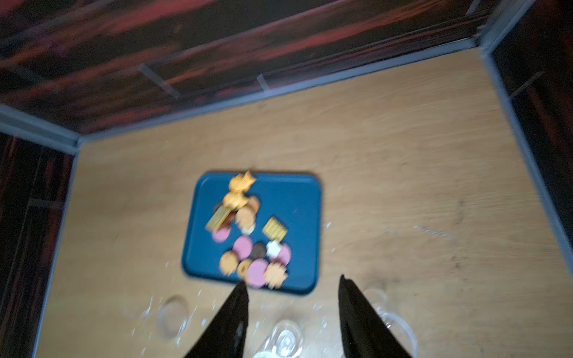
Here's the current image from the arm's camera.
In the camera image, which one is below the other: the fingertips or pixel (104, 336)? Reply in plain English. In the camera image, pixel (104, 336) is below the fingertips.
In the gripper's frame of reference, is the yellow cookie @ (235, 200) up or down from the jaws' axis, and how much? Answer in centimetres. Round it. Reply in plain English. The up/down offset of the yellow cookie @ (235, 200) from the tool axis, in the end effector's frame, is 15 cm down.
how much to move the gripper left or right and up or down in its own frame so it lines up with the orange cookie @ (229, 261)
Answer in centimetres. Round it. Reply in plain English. Move the gripper 13 cm to the left and 25 cm down.
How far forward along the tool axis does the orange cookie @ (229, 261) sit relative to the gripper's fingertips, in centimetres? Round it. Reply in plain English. 24 cm ahead.
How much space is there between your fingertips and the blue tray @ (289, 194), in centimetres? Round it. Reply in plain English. Approximately 34 cm.
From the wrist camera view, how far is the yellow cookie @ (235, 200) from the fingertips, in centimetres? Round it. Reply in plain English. Around 37 cm to the yellow cookie @ (235, 200).
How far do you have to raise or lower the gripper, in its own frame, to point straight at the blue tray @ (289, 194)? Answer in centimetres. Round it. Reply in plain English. For the arm to point straight at the blue tray @ (289, 194), its up/down shift in the gripper frame is 14 cm down.
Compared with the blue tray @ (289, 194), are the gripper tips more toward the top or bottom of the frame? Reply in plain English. The gripper tips are nearer the bottom of the frame than the blue tray @ (289, 194).
